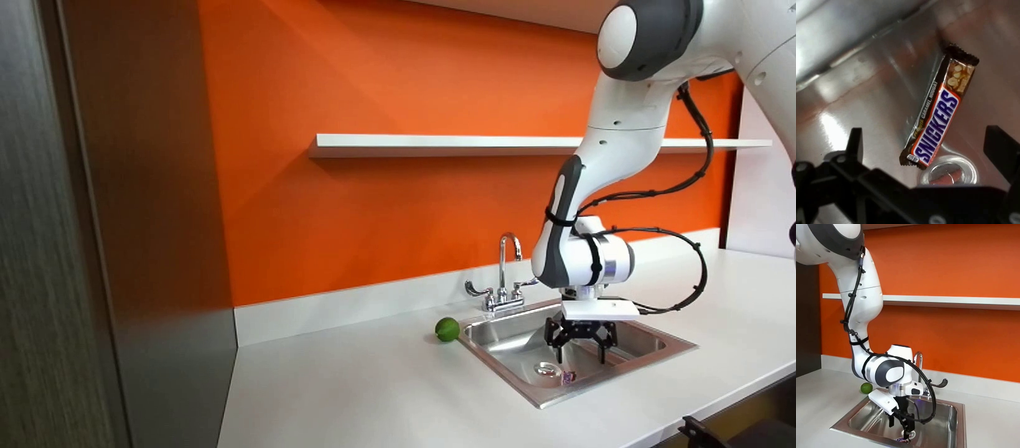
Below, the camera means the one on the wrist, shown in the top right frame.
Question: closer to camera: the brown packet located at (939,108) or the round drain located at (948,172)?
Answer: brown packet

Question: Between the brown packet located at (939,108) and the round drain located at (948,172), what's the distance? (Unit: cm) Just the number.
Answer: 9.1

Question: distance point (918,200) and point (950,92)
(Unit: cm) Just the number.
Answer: 14.8

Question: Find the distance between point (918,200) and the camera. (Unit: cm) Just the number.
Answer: 8.0

